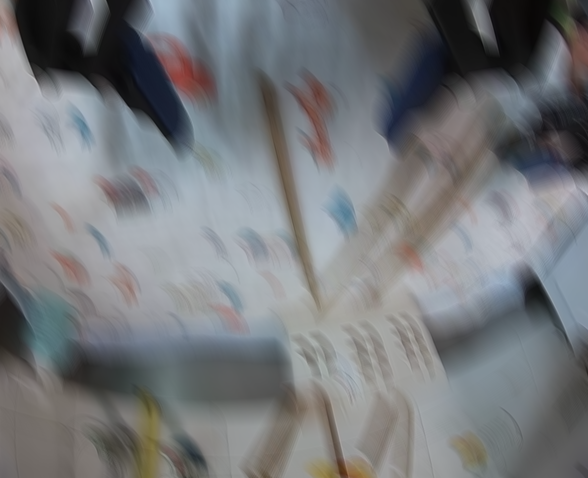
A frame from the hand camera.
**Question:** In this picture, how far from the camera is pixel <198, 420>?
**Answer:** 34.1 centimetres

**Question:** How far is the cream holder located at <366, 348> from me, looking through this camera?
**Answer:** 29.0 centimetres

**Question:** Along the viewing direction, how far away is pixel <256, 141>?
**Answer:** 14.7 centimetres

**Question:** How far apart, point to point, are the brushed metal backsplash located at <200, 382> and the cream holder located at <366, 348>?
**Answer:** 27.2 centimetres

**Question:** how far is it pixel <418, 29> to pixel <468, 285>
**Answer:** 43.4 centimetres

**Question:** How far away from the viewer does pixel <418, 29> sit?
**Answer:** 10.0 centimetres

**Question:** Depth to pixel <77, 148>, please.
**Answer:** 11.9 centimetres

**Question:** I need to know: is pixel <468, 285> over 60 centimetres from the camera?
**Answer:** No

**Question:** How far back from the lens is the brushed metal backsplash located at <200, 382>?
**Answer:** 36.6 centimetres

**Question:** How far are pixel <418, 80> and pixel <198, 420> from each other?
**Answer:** 49.3 centimetres

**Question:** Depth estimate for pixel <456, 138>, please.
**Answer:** 16.2 centimetres

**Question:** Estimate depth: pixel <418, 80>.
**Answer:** 6.8 centimetres

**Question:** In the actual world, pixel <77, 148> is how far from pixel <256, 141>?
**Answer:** 12.2 centimetres

